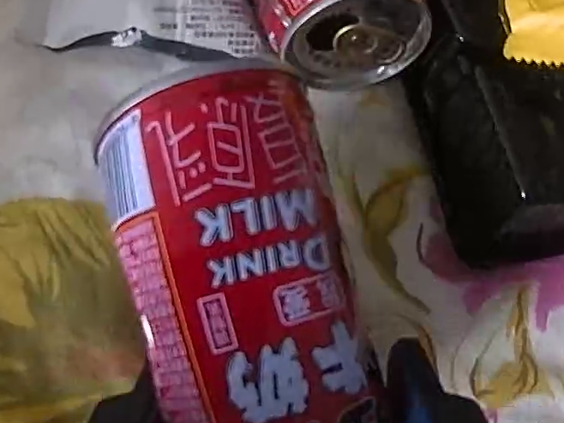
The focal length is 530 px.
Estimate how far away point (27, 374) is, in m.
0.125
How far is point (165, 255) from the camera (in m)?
0.090
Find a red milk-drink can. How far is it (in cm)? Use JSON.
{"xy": [211, 163], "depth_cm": 8.9}
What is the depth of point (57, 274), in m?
0.137
